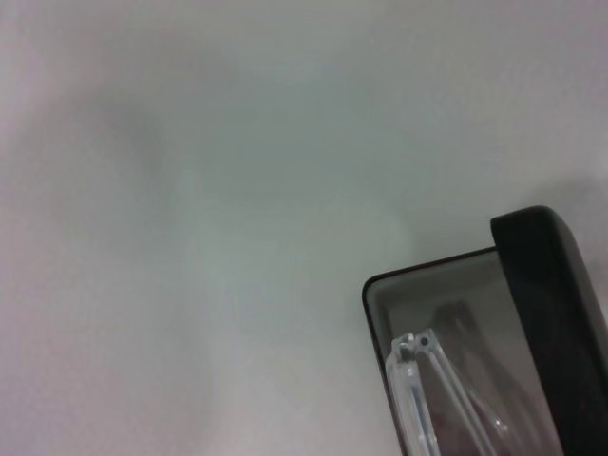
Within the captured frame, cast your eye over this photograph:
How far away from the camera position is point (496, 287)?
245 mm

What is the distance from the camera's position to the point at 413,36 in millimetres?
277

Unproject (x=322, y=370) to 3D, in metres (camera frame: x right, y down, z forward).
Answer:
(0.005, 0.060, 0.248)

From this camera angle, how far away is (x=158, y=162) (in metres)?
0.274

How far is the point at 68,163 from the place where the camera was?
277mm

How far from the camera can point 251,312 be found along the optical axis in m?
0.255

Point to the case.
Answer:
(541, 286)

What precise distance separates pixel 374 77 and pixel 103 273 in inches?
6.13

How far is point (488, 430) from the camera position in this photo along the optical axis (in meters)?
0.237

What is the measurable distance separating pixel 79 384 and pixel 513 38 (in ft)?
0.827

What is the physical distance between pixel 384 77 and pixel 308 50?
0.039 m

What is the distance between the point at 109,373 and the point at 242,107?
0.445ft

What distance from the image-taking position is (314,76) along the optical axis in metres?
0.277

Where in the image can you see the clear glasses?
(413,381)

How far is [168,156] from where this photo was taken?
27.4cm

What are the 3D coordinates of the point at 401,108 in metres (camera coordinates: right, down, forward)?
(0.042, -0.057, 0.269)
